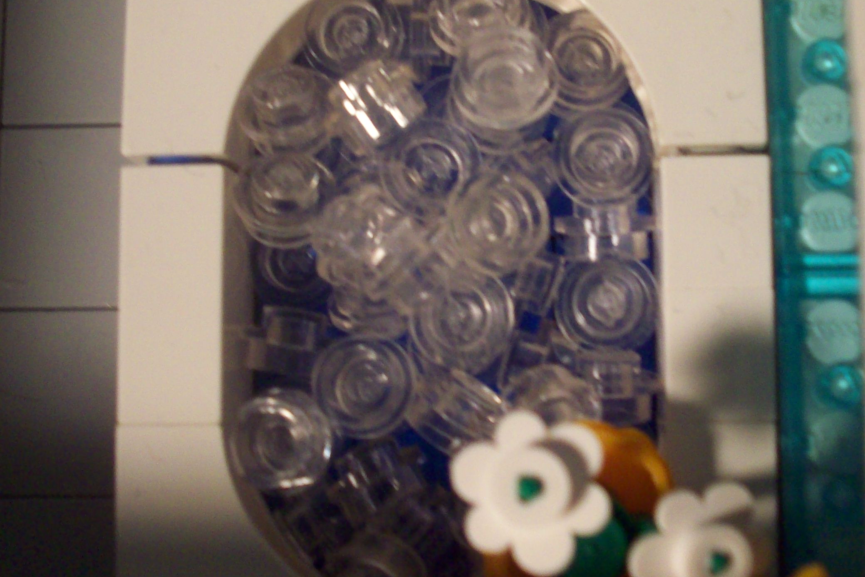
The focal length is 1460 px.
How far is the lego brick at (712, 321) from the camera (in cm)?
11.1
